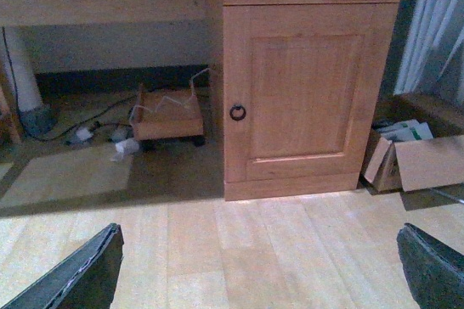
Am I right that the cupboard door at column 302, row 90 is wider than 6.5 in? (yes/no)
Yes
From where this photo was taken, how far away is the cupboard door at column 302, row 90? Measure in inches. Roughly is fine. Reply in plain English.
The distance from the camera to the cupboard door at column 302, row 90 is 34 in.
